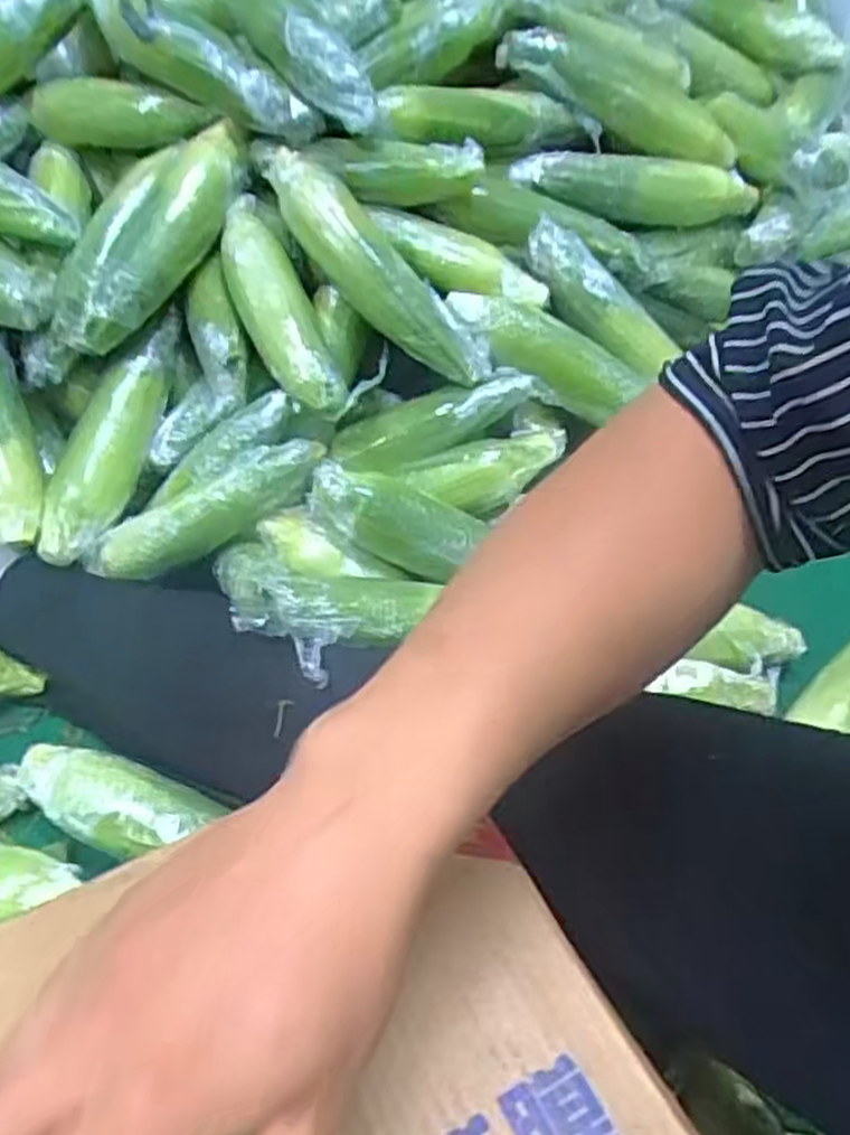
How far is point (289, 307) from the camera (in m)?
0.68
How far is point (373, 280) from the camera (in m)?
0.69
